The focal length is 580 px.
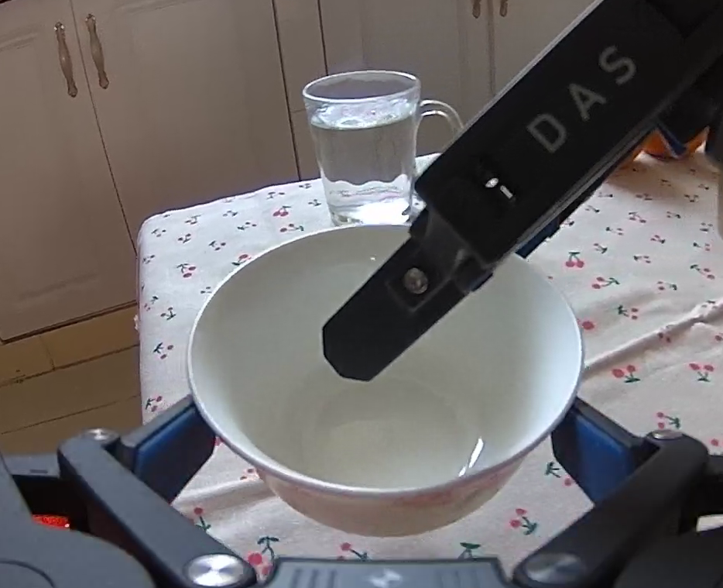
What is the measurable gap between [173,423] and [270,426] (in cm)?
4.1

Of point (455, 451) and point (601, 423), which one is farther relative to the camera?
point (455, 451)

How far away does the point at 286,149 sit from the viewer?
44.23 inches

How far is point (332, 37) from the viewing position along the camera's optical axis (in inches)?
40.70

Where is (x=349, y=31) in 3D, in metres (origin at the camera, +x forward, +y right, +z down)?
(1.041, -0.027, -0.509)

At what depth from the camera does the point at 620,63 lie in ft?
0.254

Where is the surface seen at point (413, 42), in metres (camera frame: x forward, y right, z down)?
(1.093, 0.104, -0.511)

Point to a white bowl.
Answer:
[383,363]

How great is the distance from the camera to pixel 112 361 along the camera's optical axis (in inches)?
47.12

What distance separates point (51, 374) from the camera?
1.173 meters

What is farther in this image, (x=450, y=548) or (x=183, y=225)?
(x=183, y=225)

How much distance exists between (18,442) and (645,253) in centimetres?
116.4

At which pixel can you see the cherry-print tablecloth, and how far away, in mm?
(662, 302), 298 mm

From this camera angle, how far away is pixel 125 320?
117.7 centimetres

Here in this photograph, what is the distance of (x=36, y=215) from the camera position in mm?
1001

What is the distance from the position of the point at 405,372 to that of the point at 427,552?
71 mm

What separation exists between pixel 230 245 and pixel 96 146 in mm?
754

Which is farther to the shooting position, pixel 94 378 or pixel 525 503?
pixel 94 378

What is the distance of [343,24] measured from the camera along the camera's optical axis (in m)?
1.028
